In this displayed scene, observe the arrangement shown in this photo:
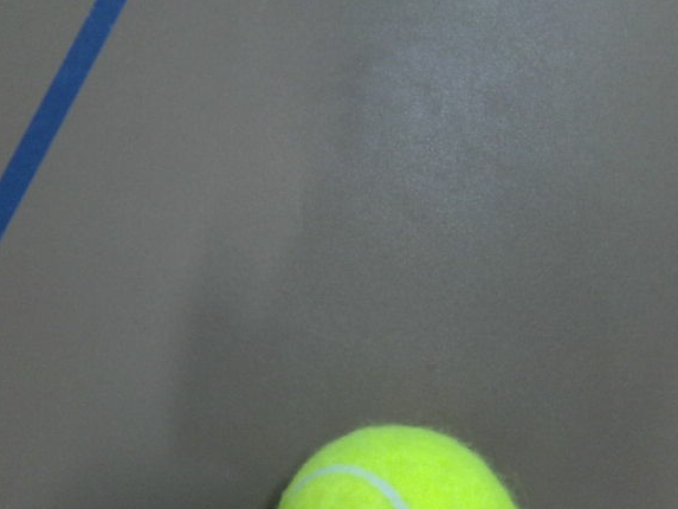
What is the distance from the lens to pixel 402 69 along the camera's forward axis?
0.654ft

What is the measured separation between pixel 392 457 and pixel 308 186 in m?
0.095

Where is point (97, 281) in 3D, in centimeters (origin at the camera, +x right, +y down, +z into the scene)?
(-8.2, 0.9, 18.6)

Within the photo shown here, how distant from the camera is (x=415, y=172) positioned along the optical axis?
7.65 inches

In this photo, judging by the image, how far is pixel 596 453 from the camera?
0.594 feet

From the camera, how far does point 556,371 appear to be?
0.610ft

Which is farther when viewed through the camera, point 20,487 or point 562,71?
point 562,71

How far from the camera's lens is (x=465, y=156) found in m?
0.196

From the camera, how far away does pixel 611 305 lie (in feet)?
0.624

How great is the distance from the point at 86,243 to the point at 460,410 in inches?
5.47

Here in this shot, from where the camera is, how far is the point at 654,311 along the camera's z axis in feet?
0.625

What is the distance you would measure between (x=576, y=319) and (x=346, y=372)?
82 mm

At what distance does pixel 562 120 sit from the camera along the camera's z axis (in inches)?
7.82

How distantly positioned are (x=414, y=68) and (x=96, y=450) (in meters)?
0.171

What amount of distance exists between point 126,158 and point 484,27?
0.455 feet

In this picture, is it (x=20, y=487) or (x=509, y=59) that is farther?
(x=509, y=59)

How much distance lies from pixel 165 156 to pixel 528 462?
0.529 ft

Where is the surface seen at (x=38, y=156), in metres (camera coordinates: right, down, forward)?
(-0.105, -0.034, 0.191)

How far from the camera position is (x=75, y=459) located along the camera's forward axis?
17.8cm

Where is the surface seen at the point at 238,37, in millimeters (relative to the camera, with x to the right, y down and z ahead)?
(-37, -79, 199)

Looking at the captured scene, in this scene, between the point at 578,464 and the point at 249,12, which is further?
the point at 249,12
